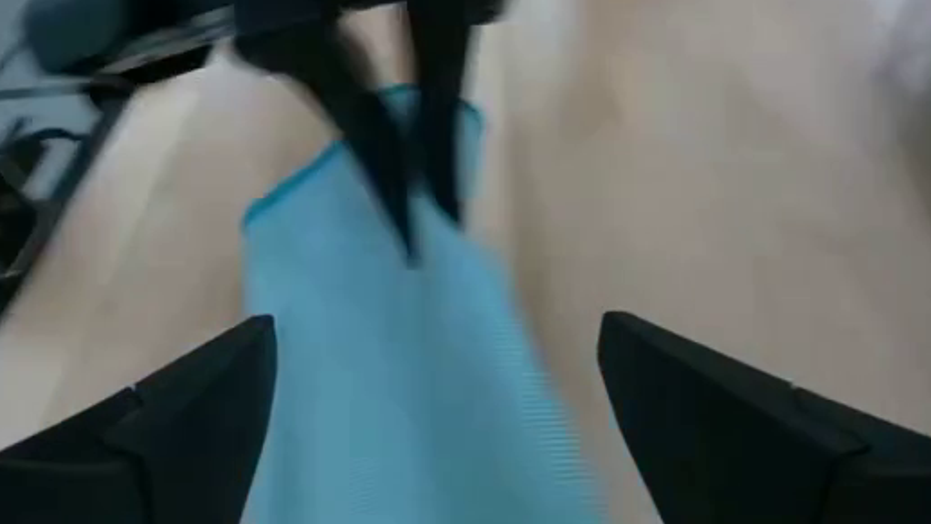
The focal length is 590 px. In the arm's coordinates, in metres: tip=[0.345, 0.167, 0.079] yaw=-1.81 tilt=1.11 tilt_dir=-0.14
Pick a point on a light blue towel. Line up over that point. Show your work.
Light blue towel: pixel (424, 467)
Going straight down, the gripper lands at: (474, 497)
Error right in the picture ≈ -0.013 m
Error up in the picture ≈ 0.005 m
Picture right, in the arm's axes = (cos(yaw), sin(yaw)) = (cos(-1.81), sin(-1.81)) = (-0.237, -0.972)
Picture up, in the arm's axes = (-sin(yaw), cos(yaw)) = (0.972, -0.237)
Move = error right × picture right + error up × picture up = -0.013 × (-0.237, -0.972) + 0.005 × (0.972, -0.237) = (0.008, 0.011) m
New position = tip + move = (0.345, 0.167) + (0.008, 0.011) = (0.353, 0.178) m
Distance to move = √(0.008² + 0.011²) = 0.014 m
Lined up before the move (within 0.02 m)? 0.014 < 0.02, so yes
